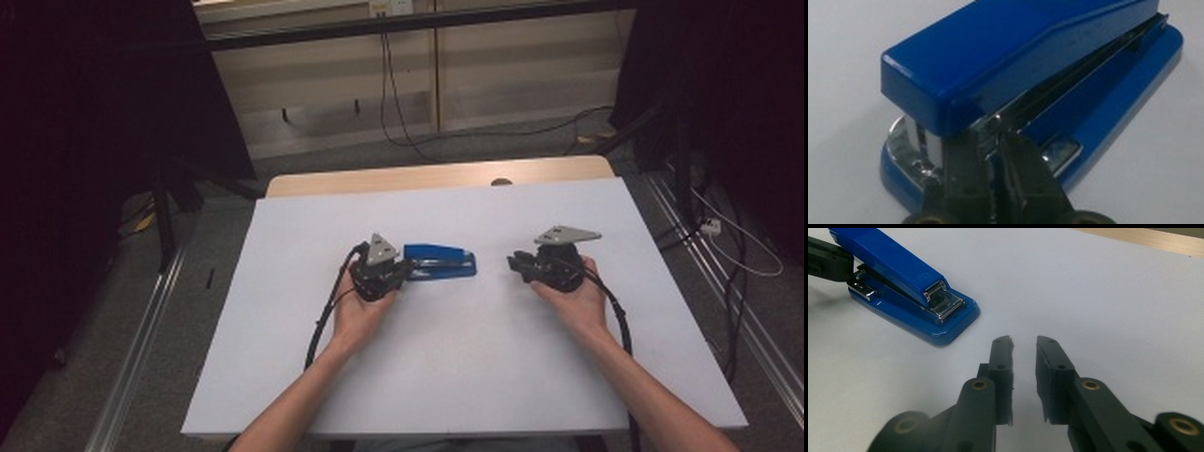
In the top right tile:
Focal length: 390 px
The range from the camera to the blue stapler at (1034,43) is 10.0 centimeters.
Measured from the camera, the spot at (1050,113) is 13.0 centimeters away.
Seen from the camera, the spot at (1093,109) lies at a depth of 14.5 centimeters.
Looking at the spot at (990,0) and the spot at (817,86), what sits nearer the lens is the spot at (990,0).
Of the spot at (984,207) and the spot at (890,180), the one nearer the lens is the spot at (984,207).
Measured from the camera, the spot at (824,219) is 12.1 centimeters away.
